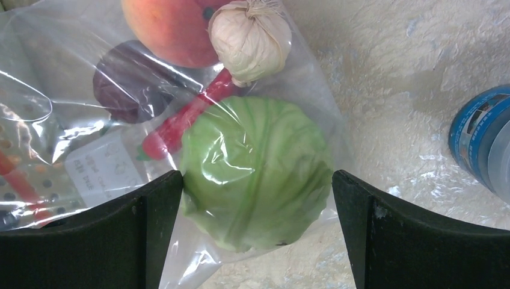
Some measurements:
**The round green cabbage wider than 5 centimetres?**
Yes

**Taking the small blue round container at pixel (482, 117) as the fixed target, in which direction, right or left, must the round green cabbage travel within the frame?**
right

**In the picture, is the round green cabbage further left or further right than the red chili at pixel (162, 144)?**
right

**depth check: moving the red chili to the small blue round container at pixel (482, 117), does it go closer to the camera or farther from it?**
closer

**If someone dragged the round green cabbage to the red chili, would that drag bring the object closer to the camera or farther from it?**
farther

